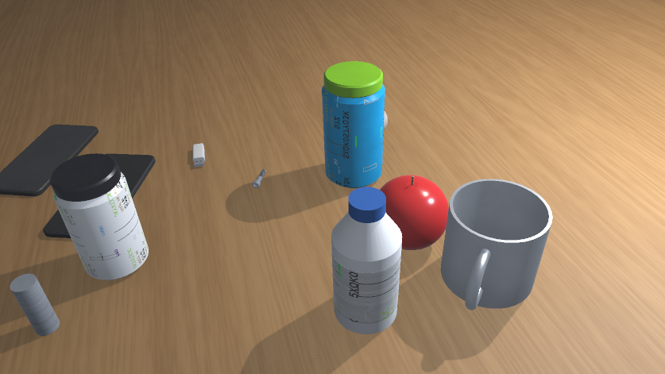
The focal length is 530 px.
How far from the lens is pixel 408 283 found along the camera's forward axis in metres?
0.52

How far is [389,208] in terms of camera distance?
522 millimetres

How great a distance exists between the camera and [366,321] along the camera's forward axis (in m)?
0.47

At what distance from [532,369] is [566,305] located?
0.279 feet

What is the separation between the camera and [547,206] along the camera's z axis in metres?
0.48

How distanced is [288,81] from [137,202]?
35.5 cm

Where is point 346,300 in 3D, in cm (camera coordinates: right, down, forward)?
(1.2, 9.8, 45.8)

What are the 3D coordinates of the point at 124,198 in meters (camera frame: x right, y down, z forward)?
(-0.198, 0.011, 0.500)

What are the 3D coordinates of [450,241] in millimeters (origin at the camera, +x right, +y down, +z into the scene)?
(109, 51, 491)

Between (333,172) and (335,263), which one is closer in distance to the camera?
(335,263)

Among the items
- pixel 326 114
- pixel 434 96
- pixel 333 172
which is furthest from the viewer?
pixel 434 96

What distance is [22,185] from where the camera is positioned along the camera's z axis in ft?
2.16

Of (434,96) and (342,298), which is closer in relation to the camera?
(342,298)

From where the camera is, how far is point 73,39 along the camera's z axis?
1.06 metres

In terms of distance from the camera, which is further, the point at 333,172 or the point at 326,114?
the point at 333,172

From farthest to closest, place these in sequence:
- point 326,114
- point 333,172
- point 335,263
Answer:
point 333,172
point 326,114
point 335,263

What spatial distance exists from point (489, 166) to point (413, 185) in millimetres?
192

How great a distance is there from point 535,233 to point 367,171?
206mm

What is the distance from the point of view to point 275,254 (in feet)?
1.84

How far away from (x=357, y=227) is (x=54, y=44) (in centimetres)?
90.2

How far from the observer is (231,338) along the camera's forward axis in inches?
18.80

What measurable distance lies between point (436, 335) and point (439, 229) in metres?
0.11

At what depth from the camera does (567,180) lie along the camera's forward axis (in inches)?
25.53
